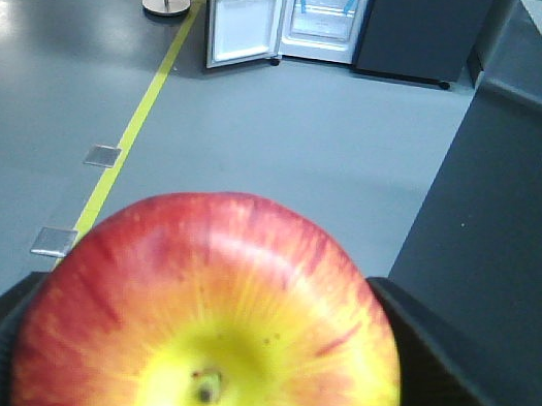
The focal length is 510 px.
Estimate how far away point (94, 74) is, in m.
2.39
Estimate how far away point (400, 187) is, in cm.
189.3
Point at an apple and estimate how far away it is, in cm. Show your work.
Pixel: (204, 325)
Edge pixels: (23, 320), (387, 320)
Size in the image = 387 - 23 = 364 px
Physical size ≈ 6.6 cm
Depth = focal length * physical size / size in the image = 510 * 6.6 / 364 = 9.2 cm
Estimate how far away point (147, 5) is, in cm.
288.9
